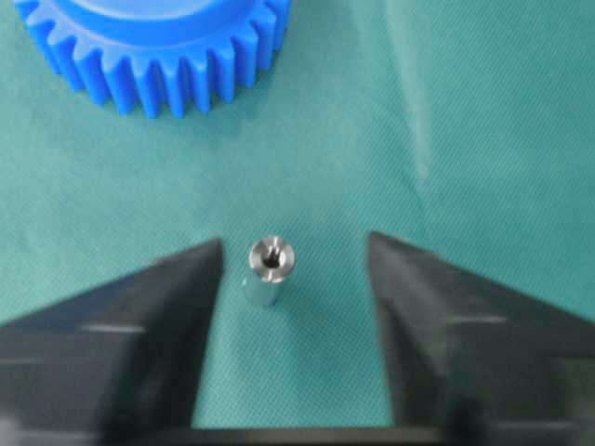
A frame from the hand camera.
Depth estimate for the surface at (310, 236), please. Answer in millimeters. Its depth is about 187 millimeters.
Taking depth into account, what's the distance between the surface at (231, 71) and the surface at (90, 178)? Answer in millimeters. 54 millimeters
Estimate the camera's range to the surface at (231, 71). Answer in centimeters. 17.5 centimeters from the camera.
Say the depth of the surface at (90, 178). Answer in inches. The depth is 7.2 inches.
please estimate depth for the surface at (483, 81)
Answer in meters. It's about 0.206 meters away.
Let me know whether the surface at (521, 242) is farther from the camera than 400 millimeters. No
